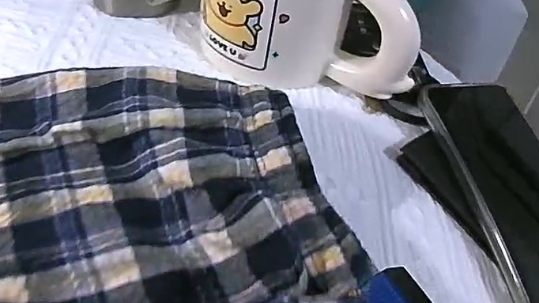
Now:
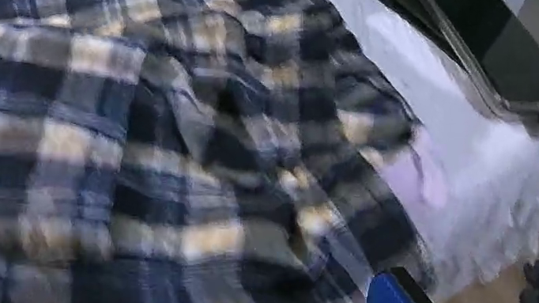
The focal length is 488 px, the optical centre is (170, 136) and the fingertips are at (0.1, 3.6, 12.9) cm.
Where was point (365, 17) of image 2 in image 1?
[391, 210]
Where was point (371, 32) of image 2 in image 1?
[399, 238]
